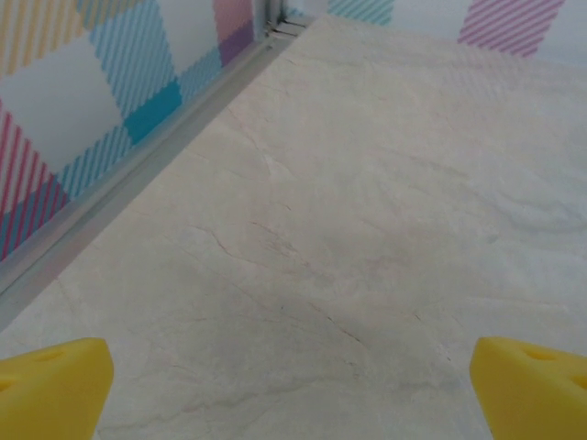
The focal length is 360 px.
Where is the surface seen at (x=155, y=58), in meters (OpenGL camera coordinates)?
(-0.135, 0.166, -0.364)

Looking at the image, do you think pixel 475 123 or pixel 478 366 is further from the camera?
pixel 475 123

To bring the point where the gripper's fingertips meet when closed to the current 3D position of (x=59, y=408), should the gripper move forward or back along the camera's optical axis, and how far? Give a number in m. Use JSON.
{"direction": "back", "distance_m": 0.019}

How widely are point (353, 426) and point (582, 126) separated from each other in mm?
346

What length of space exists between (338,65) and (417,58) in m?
0.093

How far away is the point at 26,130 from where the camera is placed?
273mm

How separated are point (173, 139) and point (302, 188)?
138 mm

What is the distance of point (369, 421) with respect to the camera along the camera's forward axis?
0.185 metres

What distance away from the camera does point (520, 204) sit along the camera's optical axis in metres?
0.275

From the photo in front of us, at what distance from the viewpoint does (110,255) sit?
0.808 feet

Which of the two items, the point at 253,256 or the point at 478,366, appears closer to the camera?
the point at 478,366

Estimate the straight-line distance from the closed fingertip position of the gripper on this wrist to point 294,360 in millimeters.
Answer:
120

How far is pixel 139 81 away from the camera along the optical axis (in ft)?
1.171

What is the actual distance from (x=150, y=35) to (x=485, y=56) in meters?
0.367

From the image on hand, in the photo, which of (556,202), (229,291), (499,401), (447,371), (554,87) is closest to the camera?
(499,401)

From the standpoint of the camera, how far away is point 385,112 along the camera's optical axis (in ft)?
1.131

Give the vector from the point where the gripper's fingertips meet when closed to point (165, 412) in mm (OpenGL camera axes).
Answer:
(-65, -66, -95)

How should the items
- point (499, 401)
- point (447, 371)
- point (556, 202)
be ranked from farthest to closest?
point (556, 202)
point (447, 371)
point (499, 401)

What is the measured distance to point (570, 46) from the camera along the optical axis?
397mm

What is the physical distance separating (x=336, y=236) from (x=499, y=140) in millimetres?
188

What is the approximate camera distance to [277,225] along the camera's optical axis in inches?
10.32

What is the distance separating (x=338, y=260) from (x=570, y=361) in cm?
17.2

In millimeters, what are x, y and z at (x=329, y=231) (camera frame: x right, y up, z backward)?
(30, -7, -259)

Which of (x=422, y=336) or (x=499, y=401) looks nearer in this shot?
(x=499, y=401)

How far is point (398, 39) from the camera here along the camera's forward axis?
0.433 m

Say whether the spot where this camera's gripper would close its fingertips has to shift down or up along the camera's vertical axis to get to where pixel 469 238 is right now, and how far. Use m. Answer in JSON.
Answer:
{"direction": "up", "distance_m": 0.023}

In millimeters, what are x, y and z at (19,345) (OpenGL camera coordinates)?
(-157, -72, -208)
